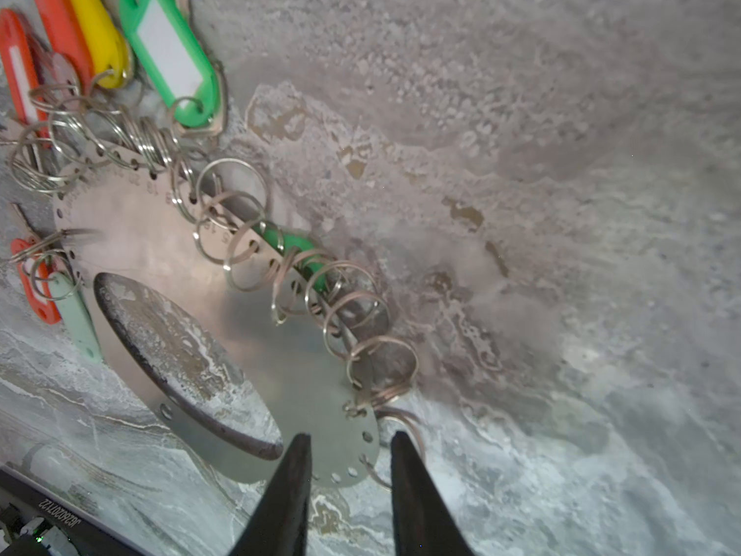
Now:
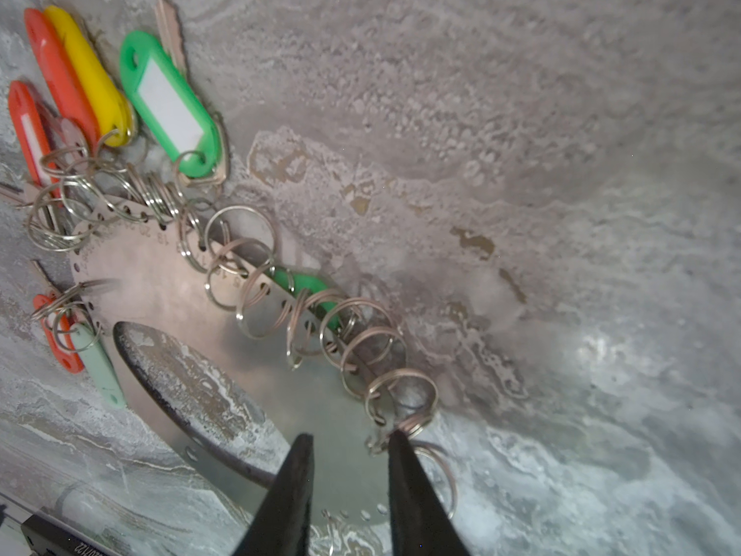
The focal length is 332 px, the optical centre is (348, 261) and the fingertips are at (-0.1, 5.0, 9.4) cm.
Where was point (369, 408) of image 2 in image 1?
[349, 372]
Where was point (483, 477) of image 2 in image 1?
[452, 446]
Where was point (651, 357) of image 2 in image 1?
[620, 337]
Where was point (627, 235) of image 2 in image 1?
[609, 216]
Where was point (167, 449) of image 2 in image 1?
[141, 407]
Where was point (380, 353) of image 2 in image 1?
[363, 318]
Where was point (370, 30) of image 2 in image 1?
out of view
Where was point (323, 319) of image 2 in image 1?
[309, 280]
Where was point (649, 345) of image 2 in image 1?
[619, 325]
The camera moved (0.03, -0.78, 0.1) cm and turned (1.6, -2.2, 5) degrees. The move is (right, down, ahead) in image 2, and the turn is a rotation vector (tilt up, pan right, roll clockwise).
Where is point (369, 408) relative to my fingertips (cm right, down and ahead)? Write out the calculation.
In image 1: (349, 372)
Lens distortion: small
Without the rotation = (349, 372) rotated by (-1.6, 2.2, -5) degrees = (372, 381)
Disparity in y = 381 - 408 = -27 px
Pixels from centre = 381 - 261 = 120 px
Depth = (focal length * move down - pixels from centre * move ahead) / disparity = (332 * (-0.78) - 120 * 0.1) / (-27) = (-258.96 - 12) / (-27) = -270.96 / (-27) = 10.0 cm
Right of the camera ~ 0.6 cm
Down from the camera ~ 4.1 cm
Offset = (right, down, depth) - fingertips = (0.6, 4.1, 10.0) - (-0.1, 5.0, 9.4) = (0.7, -0.9, 0.6) cm
Between the fingers? maybe
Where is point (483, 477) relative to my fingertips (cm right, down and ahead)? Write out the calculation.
In image 1: (452, 446)
Lens distortion: small
Without the rotation = (452, 446) rotated by (-1.6, 2.2, -5) degrees = (485, 450)
Disparity in y = 450 - 477 = -27 px
Pixels from centre = 450 - 261 = 189 px
Depth = (focal length * move down - pixels from centre * move ahead) / disparity = (332 * (-0.78) - 189 * 0.1) / (-27) = (-258.96 - 18.9) / (-27) = -277.86 / (-27) = 10.3 cm
Right of the camera ~ 4.2 cm
Down from the camera ~ 6.3 cm
Offset = (right, down, depth) - fingertips = (4.2, 6.3, 10.3) - (-0.1, 5.0, 9.4) = (4.3, 1.3, 0.9) cm
Between the fingers? maybe
